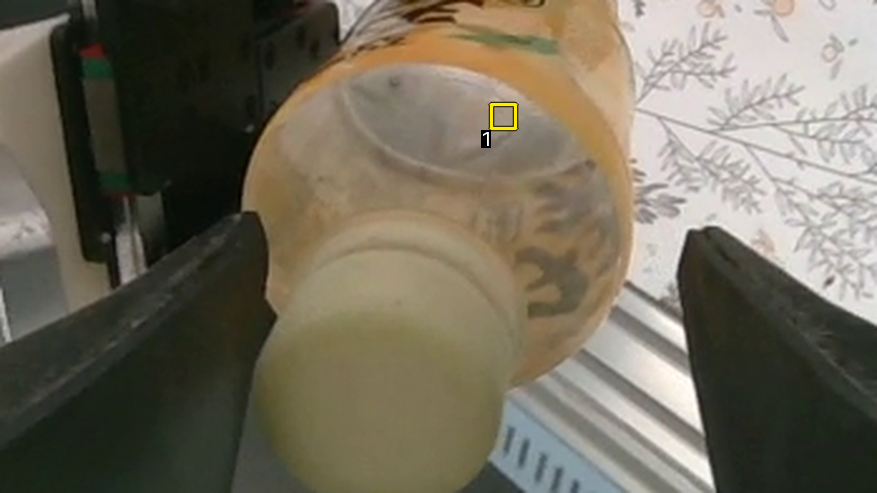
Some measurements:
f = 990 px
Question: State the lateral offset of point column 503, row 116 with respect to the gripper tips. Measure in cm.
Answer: 0.5 right

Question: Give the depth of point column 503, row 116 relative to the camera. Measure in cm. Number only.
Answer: 14.3

